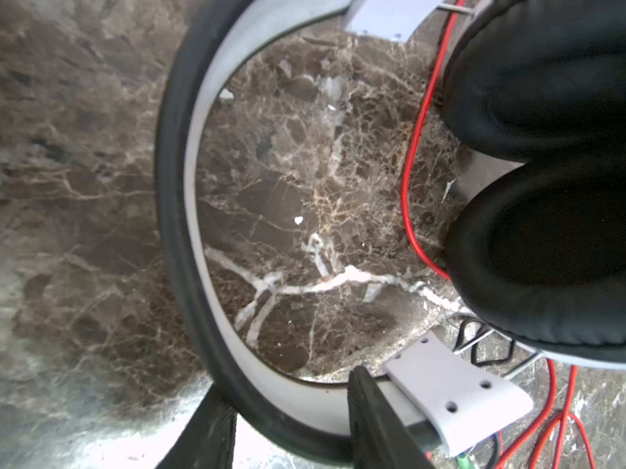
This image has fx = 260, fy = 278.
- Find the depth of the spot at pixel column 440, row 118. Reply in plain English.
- 0.16 meters or so.
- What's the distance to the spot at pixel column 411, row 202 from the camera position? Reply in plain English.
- Estimated at 0.15 meters.
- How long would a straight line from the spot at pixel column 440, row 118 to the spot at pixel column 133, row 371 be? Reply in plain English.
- The distance is about 0.19 meters.
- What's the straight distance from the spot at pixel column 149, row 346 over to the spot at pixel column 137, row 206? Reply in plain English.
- Estimated: 0.05 meters.
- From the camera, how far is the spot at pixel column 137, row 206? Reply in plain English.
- 0.09 meters from the camera.
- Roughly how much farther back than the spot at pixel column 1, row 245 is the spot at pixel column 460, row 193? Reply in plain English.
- About 0.10 meters further away.
